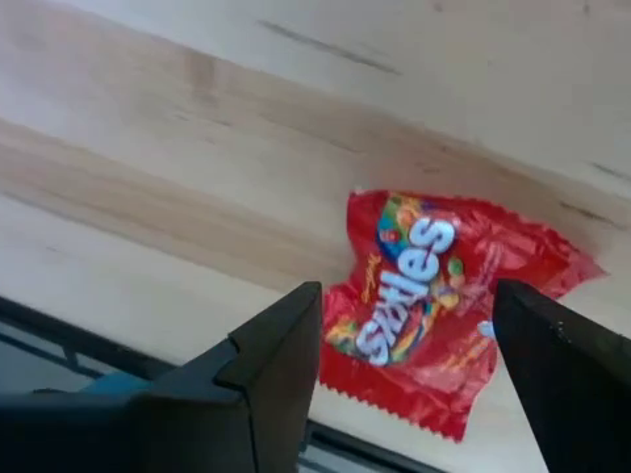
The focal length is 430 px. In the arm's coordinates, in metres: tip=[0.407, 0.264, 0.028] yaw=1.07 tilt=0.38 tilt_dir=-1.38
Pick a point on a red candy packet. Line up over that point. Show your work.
Red candy packet: at (439, 245)
Where the gripper would land: (430, 280)
Error right in the picture ~ 0.001 m
Error up in the picture ~ 0.011 m
Picture right, in the arm's axes = (cos(yaw), sin(yaw)) = (cos(1.07), sin(1.07)) = (0.480, 0.877)
Picture up, in the arm's axes = (-sin(yaw), cos(yaw)) = (-0.877, 0.480)
Move = error right * picture right + error up * picture up = 0.001 * (0.480, 0.877) + 0.011 * (-0.877, 0.480) = (-0.009, 0.006) m
Goal = tip + move = (0.407, 0.264) + (-0.009, 0.006) = (0.398, 0.270) m
Distance to move = sqrt((-0.009)**2 + 0.006**2) = 0.011 m
Lined up before moving (within 0.02 m)? 0.011 < 0.02, so yes
